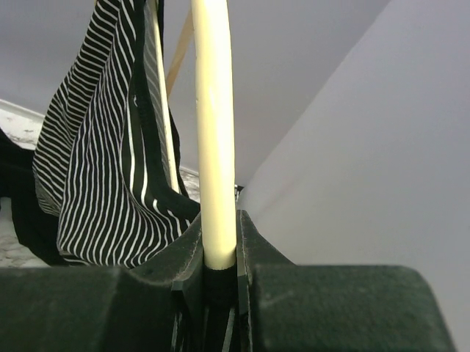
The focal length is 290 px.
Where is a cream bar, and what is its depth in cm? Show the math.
Position in the image: (213, 110)
Edges: (198, 135), (234, 133)
Apparent size = sqrt((234 - 198)^2 + (135 - 133)^2) = 36 px
Physical size ≈ 1.2 cm
Depth = focal length * physical size / apparent size = 290 * 1.2 / 36 = 9.7 cm
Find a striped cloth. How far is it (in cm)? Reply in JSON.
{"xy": [88, 161], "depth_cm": 25.5}
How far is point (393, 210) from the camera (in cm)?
38.8
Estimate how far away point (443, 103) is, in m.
0.38
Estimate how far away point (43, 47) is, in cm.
64.0
